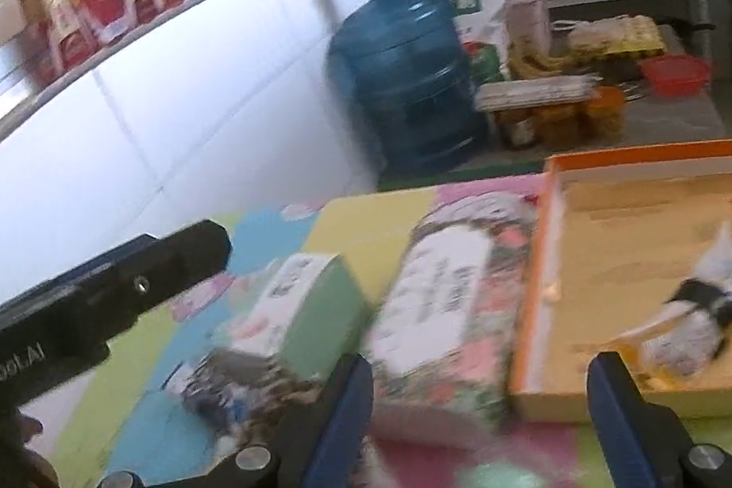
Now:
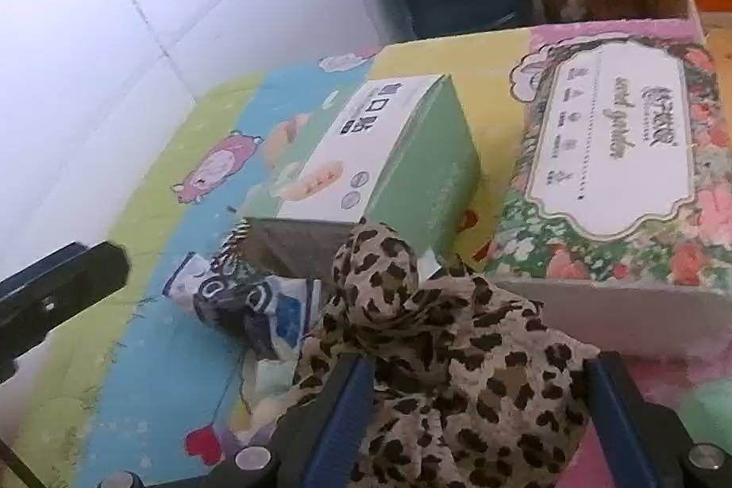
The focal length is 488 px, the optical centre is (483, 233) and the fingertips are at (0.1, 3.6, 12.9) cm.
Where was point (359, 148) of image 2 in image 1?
[278, 309]
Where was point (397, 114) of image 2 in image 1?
[303, 286]
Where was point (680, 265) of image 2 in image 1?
[438, 392]
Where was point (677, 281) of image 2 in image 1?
[433, 402]
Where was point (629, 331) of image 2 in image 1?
[417, 428]
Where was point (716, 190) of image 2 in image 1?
[479, 342]
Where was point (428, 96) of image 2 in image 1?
[323, 274]
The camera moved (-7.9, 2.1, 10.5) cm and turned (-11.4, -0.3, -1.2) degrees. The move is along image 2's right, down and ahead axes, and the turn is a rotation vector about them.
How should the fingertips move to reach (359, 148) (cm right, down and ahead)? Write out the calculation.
In image 1: (278, 309)
Lens distortion: too large to triangulate
Depth by eye: about 18.8 cm
Right of the camera: about -4.9 cm
Down from the camera: about -3.4 cm
Offset = (right, down, depth) - fingertips = (-4.9, -3.4, 18.8) - (0.1, 3.6, 12.9) = (-5.0, -7.0, 5.9) cm
Between the fingers? no
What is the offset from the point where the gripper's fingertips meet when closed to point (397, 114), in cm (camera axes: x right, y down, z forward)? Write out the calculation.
In image 1: (303, 286)
Lens distortion: too large to triangulate
Depth by eye: about 19.4 cm
Right of the camera: about -3.5 cm
Down from the camera: about -4.9 cm
Offset = (right, down, depth) - fingertips = (-3.5, -4.9, 19.4) - (0.1, 3.6, 12.9) = (-3.6, -8.5, 6.5) cm
Between the fingers? no
